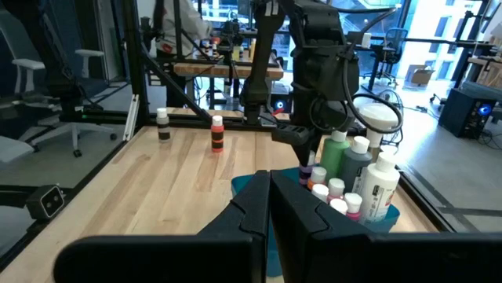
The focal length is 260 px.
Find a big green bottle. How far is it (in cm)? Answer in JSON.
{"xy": [337, 144], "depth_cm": 48.1}
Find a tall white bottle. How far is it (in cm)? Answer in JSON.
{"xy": [382, 176], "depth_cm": 39.3}
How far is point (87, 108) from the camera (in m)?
0.857
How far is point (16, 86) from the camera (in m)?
2.101
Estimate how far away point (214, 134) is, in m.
0.695
